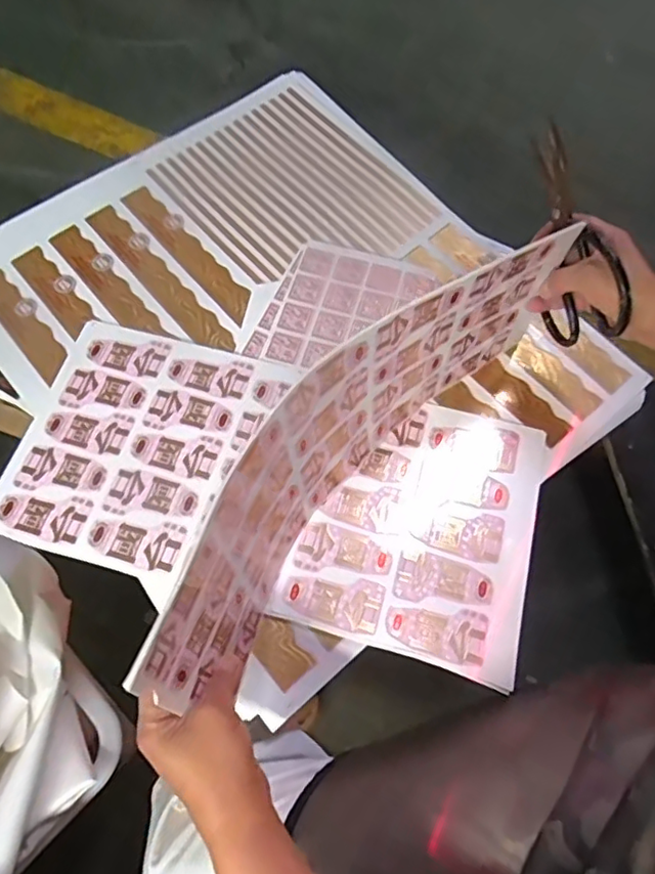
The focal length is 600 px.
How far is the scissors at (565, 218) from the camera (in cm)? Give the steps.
Edges: (555, 123), (562, 346)
Actual span parallel to the image plane ≈ 19.3 cm
Span in pixels = √((562 − 555)² + (346 − 123)²) = 223 px
Distance from the camera = focal length × actual span ÷ span in pixels = 600 × 19.3 ÷ 223 = 51.9 cm
